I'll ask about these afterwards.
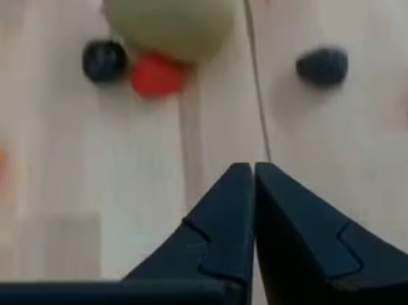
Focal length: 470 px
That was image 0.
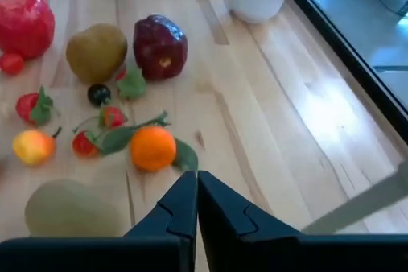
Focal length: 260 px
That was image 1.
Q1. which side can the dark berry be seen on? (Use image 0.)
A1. right

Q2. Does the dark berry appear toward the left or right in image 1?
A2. left

